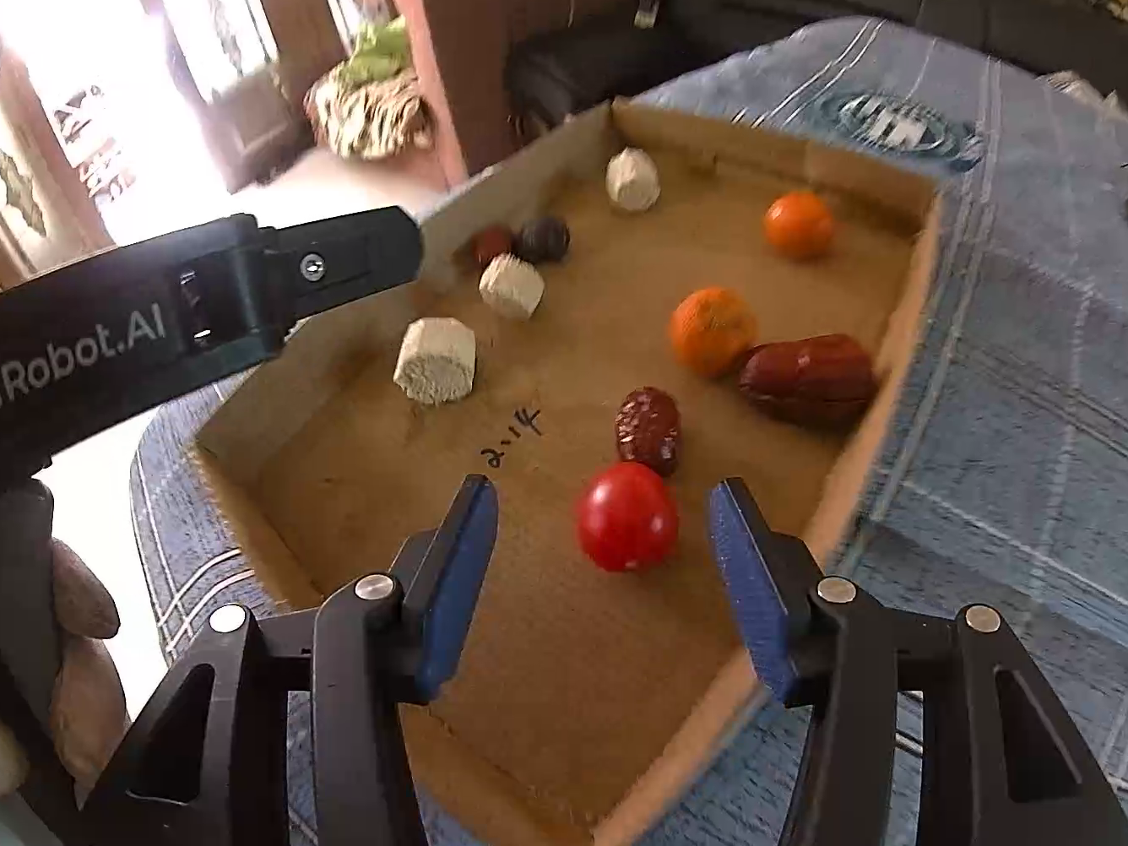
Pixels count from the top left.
Could you tell me how far apart the tomato @ (625,511) and the cardboard tray @ (597,691) really are?
(A) 2.8cm
(B) 5.5cm
(B) 5.5cm

From this photo, how wide is the tomato @ (625,511)?
(A) 2.7cm
(B) 12.3cm
(C) 5.8cm
(A) 2.7cm

